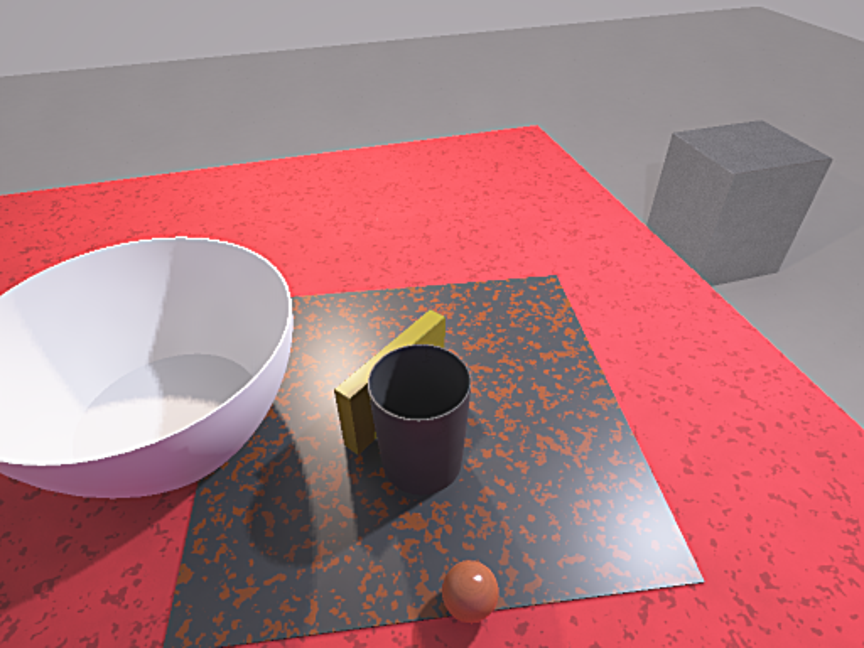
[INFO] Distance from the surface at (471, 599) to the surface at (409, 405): 165 mm
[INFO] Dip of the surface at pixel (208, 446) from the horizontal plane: 73°
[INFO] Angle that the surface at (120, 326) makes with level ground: 62°
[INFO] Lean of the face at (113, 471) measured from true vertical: 10°
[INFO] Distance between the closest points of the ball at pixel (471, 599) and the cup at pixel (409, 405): 68 mm
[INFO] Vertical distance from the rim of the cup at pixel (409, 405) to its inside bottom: 95 mm
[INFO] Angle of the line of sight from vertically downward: 48°
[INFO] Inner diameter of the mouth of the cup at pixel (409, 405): 72 mm
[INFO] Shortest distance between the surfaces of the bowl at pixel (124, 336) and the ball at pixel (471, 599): 174 mm
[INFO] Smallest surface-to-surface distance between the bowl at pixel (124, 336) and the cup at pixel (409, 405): 68 mm
